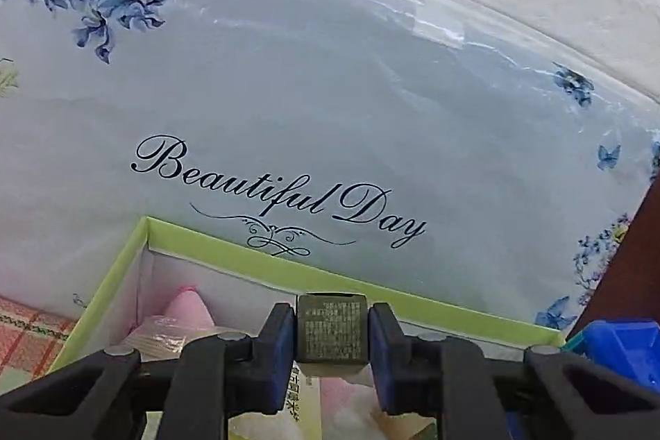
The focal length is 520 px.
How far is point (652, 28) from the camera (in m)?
0.29
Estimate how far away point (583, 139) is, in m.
0.29
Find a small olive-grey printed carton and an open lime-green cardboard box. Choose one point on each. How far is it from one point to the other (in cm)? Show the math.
Small olive-grey printed carton: pixel (332, 329), depth ≈ 13.7 cm
Open lime-green cardboard box: pixel (228, 250), depth ≈ 29.4 cm
Difference across the image ≈ 6.0 cm
Depth difference = 29.4 - 13.7 = 15.7 cm
Total distance = √(difference across the image² + depth difference²) = √(6.0² + 15.7²) = 16.8 cm
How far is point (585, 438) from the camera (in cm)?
6.1
